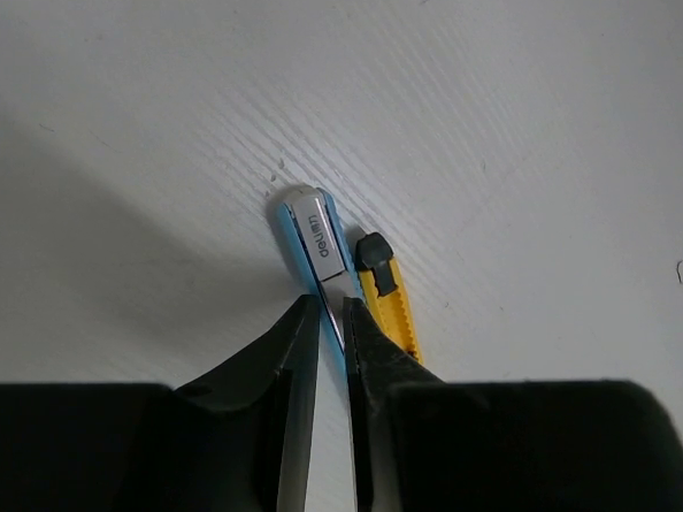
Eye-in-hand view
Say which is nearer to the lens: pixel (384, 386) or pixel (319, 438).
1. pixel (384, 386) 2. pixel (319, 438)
1
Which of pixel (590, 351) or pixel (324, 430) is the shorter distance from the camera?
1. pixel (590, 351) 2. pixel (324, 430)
2
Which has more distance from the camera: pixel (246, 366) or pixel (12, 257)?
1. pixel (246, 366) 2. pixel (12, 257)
2
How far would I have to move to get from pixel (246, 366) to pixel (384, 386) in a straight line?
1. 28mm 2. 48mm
1
